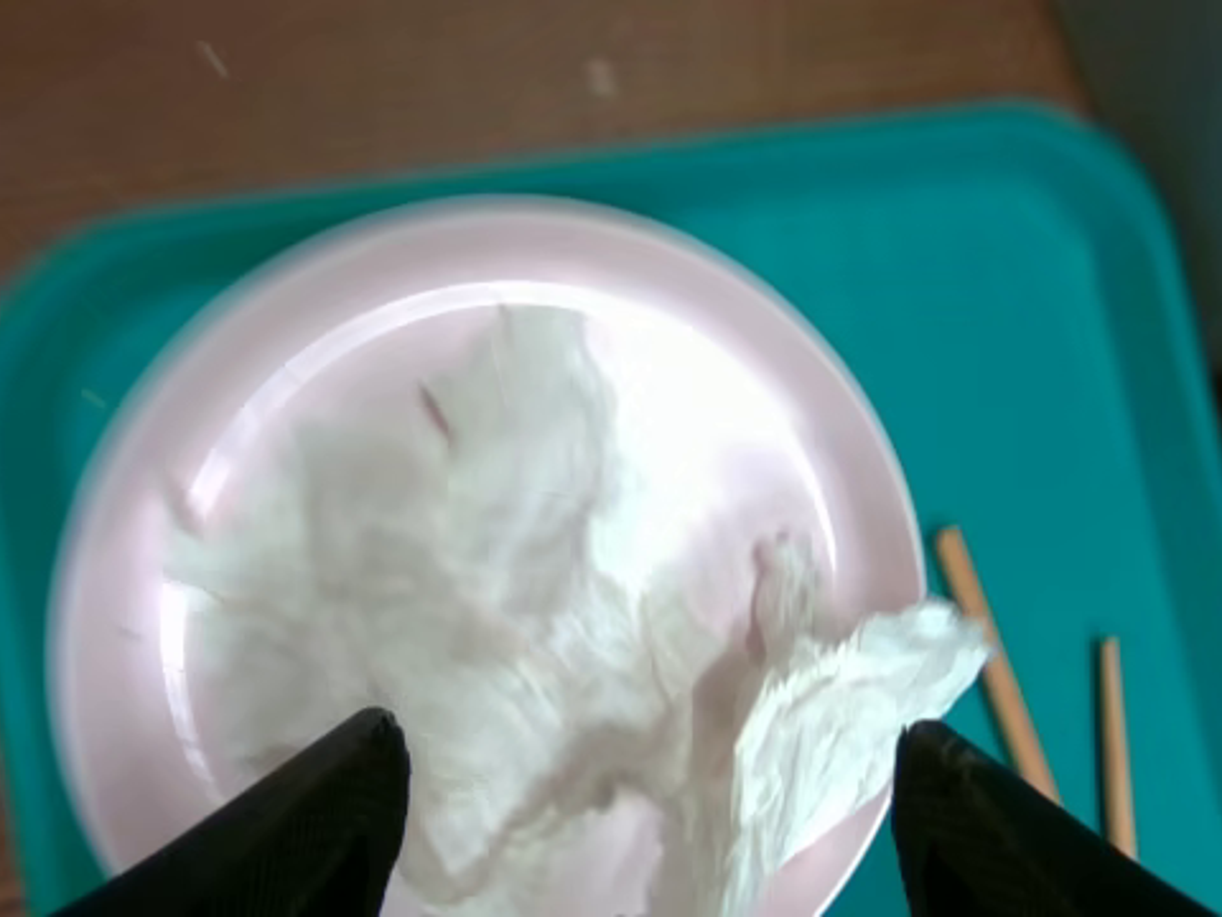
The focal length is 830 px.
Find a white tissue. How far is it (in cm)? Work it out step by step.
Pixel: (406, 587)
Edge pixels: (293, 451), (798, 848)
Apparent size = √((798 − 293)² + (848 − 451)²) = 642 px
Physical size ≈ 13.9 cm
Depth = focal length × physical size ÷ apparent size = 830 × 13.9 ÷ 642 = 18.0 cm
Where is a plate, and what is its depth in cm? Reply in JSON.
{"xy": [322, 342], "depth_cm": 18.1}
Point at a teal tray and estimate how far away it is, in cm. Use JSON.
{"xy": [961, 238], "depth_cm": 23.6}
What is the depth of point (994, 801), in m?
0.072
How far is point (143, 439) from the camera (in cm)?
16.5
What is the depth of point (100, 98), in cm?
19.1
